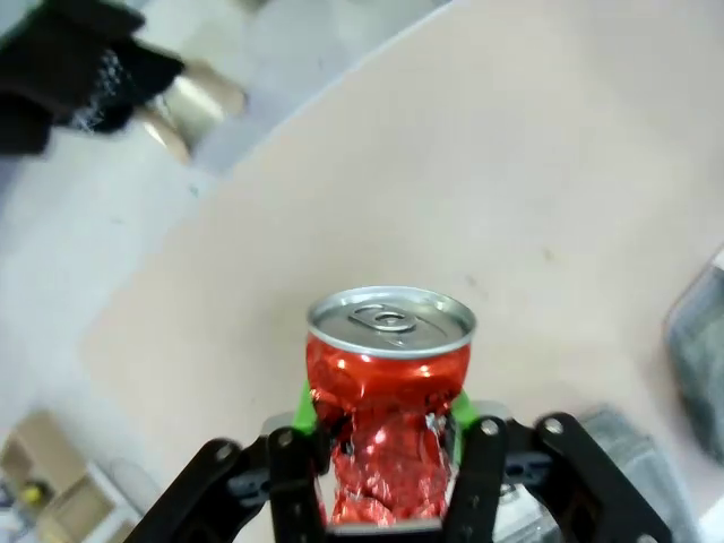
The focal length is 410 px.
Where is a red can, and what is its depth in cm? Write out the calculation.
Pixel: (388, 347)
Edges: (315, 402), (448, 407)
Span in the image = sqrt((448 - 315)^2 + (407 - 402)^2) = 133 px
True span: about 3.9 cm
Distance from the camera = focal length * true span / span in the image = 410 * 3.9 / 133 = 12.0 cm
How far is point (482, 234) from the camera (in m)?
0.269
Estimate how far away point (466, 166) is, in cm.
26.3
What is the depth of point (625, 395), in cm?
27.9
